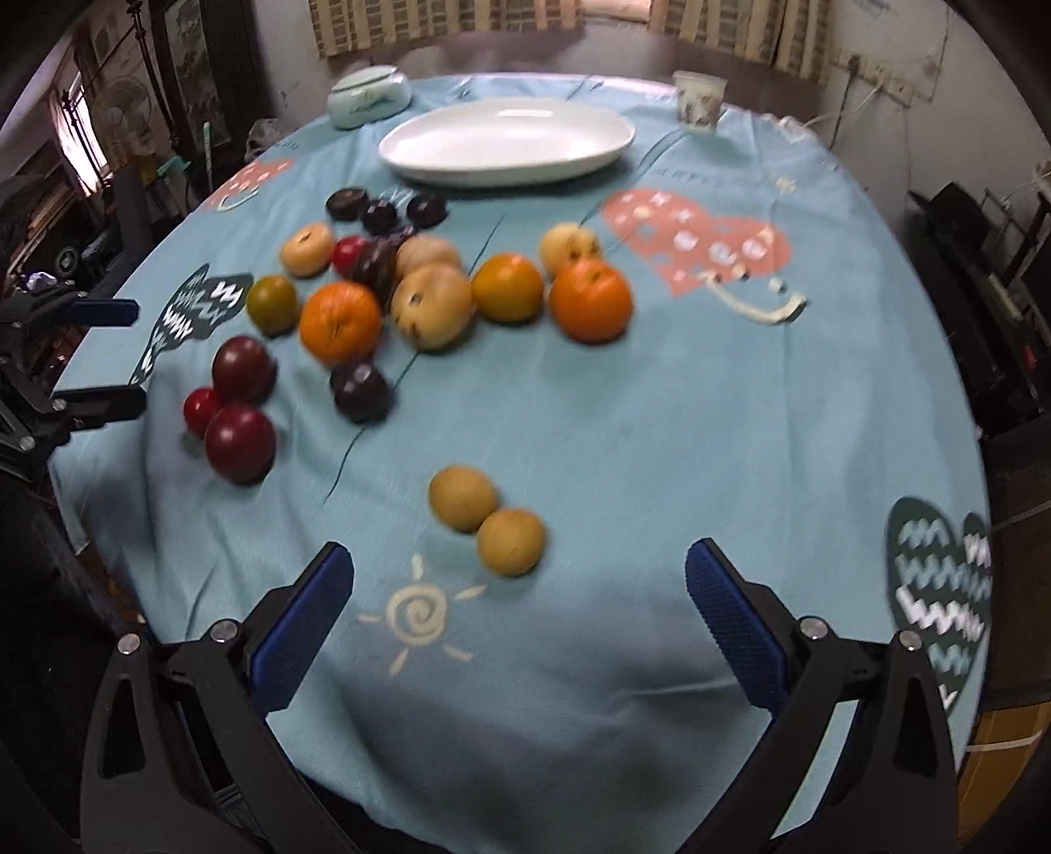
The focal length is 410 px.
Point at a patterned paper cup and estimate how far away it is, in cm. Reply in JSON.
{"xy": [698, 123], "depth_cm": 37.2}
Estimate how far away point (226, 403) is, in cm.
19.1
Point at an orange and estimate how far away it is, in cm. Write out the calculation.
Pixel: (589, 301)
Edges: (548, 300), (632, 300)
Size in the image = 632 - 548 = 84 px
Actual size ≈ 4.3 cm
Depth = focal length × actual size / size in the image = 410 × 4.3 / 84 = 21.0 cm
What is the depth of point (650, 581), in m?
0.15
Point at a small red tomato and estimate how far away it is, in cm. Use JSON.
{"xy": [202, 404], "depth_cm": 18.2}
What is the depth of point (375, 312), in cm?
19.8
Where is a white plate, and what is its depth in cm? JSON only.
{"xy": [494, 140], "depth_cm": 35.8}
